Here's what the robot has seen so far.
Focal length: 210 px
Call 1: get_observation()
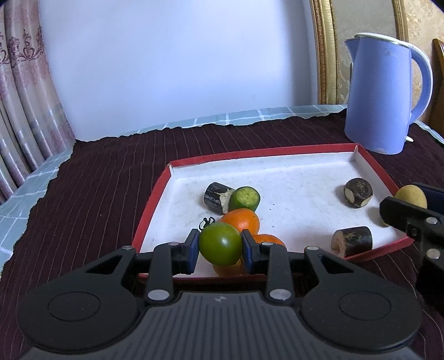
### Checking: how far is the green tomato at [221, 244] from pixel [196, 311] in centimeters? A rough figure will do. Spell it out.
eight centimetres

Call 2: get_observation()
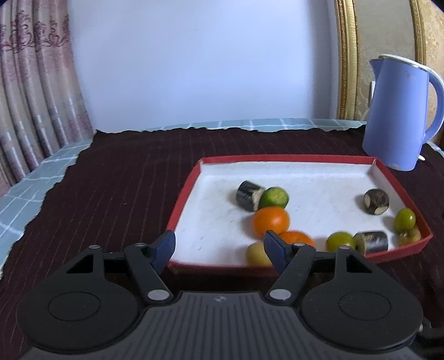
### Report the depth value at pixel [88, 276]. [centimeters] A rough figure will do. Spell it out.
six centimetres

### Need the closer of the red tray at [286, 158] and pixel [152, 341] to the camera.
pixel [152, 341]

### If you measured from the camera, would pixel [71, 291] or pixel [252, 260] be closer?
pixel [71, 291]

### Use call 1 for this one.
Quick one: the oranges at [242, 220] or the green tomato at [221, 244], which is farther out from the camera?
the oranges

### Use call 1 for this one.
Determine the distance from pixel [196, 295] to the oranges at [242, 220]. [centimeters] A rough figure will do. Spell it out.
fifteen centimetres

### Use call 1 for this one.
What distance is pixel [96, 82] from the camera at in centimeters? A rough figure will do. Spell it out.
seventy-five centimetres

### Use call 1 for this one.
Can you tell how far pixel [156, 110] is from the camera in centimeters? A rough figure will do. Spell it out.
eighty-three centimetres

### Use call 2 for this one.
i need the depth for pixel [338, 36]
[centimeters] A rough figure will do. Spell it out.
forty-eight centimetres

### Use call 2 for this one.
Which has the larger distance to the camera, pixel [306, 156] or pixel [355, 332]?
pixel [306, 156]

